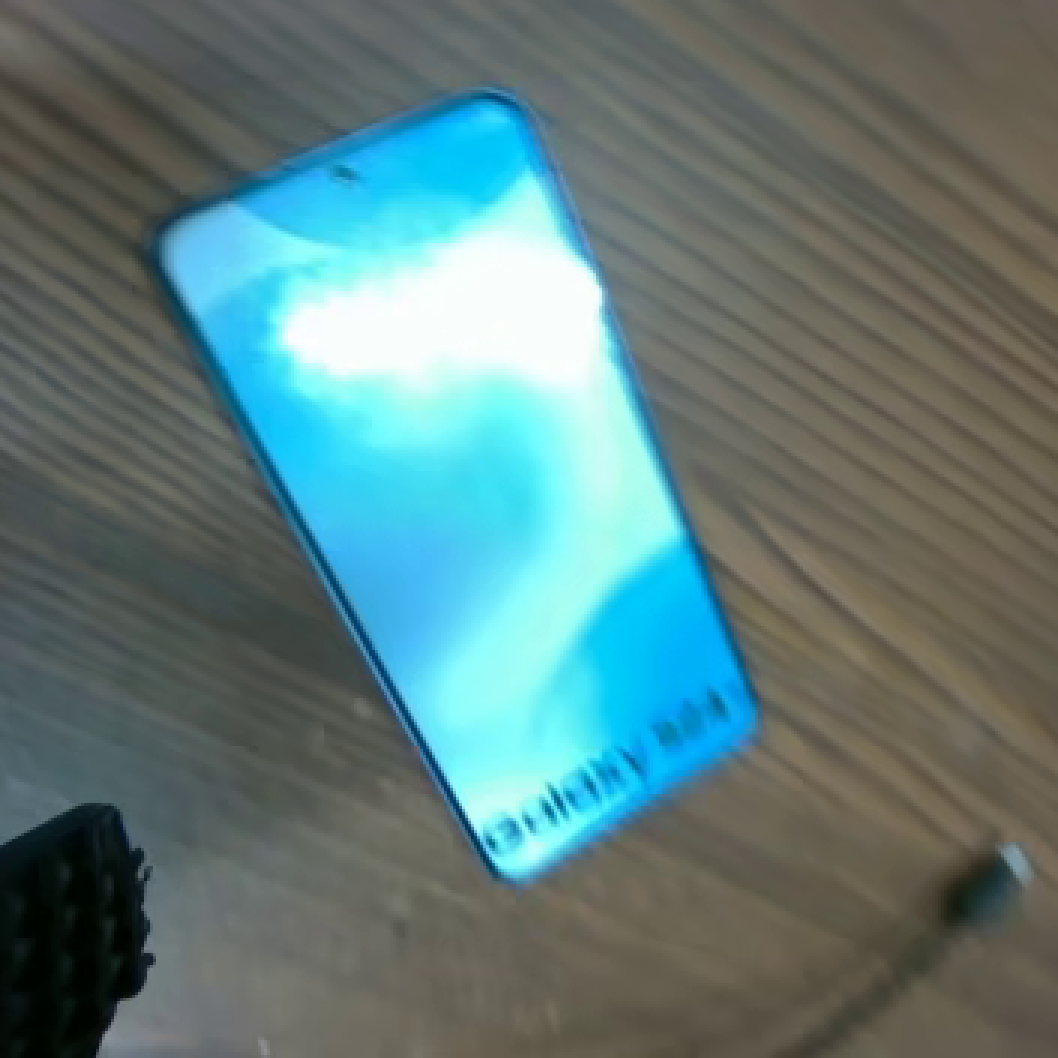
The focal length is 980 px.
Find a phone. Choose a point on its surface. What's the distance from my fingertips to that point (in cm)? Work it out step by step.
Where the fingertips would meet: at (604, 864), depth ≈ 9.5 cm
Phone: at (382, 280), depth ≈ 18.3 cm
Ahead = object depth − fingertip depth = 18.3 − 9.5 = 8.8 cm
Right of the fingertips ≈ -4.3 cm
Down from the fingertips ≈ -7.9 cm
Straight-line distance = √(ahead² + right² + down²) = √(8.8² + (-4.3)² + (-7.9)²) = 12.6 cm
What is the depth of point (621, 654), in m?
0.219
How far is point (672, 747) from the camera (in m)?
0.229
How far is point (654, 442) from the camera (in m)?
0.213
